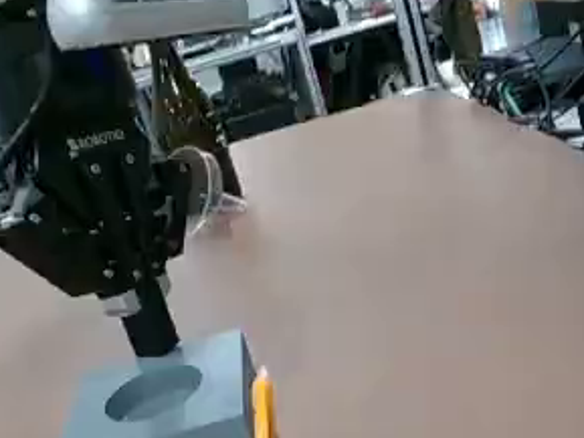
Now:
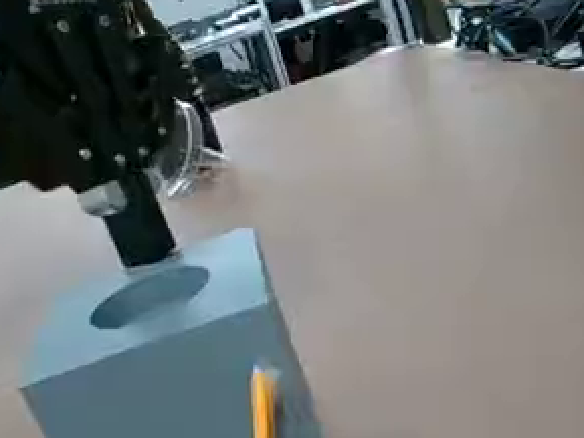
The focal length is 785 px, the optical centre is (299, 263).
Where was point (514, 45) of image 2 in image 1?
[520, 107]
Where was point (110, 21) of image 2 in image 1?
[134, 157]
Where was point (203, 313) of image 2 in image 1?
[195, 417]
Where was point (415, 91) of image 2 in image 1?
[427, 144]
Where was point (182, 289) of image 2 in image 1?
[181, 389]
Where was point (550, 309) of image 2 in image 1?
[489, 408]
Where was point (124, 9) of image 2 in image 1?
[147, 141]
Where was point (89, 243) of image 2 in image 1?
hidden
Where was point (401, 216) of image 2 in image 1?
[387, 291]
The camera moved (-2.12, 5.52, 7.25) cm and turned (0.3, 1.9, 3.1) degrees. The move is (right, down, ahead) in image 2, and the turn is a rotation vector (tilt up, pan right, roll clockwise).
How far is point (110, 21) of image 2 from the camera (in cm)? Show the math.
Match in image 1: (134, 157)
Lens distortion: small
Corrected for the turn = (134, 157) rotated by (-0.3, -1.9, -3.1) degrees = (101, 170)
Shift in y = 170 − 21 = 149 px
Pixels from centre = 170 − 263 = -93 px
Depth = (focal length × move down − pixels from centre × move ahead) ÷ shift = (785 × 5.52 − (-93) × 7.25) ÷ 149 = (4333.2 − (-674.25)) ÷ 149 = 5007.45 ÷ 149 = 33.6 cm
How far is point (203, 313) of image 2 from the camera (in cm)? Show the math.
Match in image 1: (195, 417)
Lens distortion: small
Corrected for the turn = (195, 417) rotated by (-0.3, -1.9, -3.1) degrees = (177, 428)
Shift in y = 428 − 313 = 115 px
Pixels from centre = 428 − 263 = 165 px
Depth = (focal length × move down − pixels from centre × move ahead) ÷ shift = (785 × 5.52 − 165 × 7.25) ÷ 115 = (4333.2 − 1196.25) ÷ 115 = 3136.95 ÷ 115 = 27.3 cm
